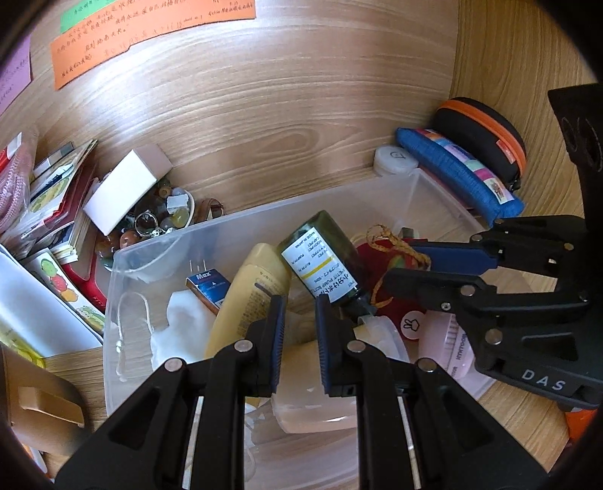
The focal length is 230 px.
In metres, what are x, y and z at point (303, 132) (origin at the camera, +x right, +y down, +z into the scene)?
(0.003, -0.130, 0.248)

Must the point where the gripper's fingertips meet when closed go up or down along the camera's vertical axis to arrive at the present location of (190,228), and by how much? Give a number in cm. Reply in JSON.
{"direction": "up", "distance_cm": 4.5}

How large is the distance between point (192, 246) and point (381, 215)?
0.161 metres

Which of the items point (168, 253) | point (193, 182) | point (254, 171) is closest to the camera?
point (168, 253)

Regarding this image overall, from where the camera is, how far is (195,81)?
0.160m

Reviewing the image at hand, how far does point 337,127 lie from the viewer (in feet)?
0.856

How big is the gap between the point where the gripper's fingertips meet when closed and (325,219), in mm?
51

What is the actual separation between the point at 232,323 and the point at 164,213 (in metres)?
0.130

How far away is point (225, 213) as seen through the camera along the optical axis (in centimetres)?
26.4

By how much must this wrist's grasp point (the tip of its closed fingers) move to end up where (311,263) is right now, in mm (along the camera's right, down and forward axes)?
(6, -24, 0)

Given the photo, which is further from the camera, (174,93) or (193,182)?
(193,182)

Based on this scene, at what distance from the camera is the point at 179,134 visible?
0.620ft

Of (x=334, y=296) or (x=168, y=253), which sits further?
(x=168, y=253)

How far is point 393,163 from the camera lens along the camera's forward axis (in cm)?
28.0

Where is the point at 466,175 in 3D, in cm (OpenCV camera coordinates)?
(19.3, -8.0, 21.3)

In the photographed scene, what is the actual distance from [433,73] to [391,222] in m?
0.265

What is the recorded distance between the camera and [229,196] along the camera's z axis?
0.861 ft

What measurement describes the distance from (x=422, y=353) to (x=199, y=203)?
259 mm

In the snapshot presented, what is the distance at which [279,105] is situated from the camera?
0.214 meters

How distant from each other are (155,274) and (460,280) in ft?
0.655

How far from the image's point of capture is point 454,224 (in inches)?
9.51

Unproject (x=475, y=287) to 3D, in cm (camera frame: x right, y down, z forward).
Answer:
(7.6, 1.9, 7.9)

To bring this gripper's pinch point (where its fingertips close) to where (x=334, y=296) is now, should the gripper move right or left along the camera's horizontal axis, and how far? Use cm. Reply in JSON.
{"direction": "right", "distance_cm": 1.9}

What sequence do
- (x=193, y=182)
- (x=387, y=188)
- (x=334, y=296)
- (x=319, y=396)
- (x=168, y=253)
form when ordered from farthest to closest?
(x=193, y=182) → (x=387, y=188) → (x=168, y=253) → (x=334, y=296) → (x=319, y=396)

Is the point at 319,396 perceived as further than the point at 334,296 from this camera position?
No

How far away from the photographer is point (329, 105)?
0.772ft

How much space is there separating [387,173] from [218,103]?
225 mm
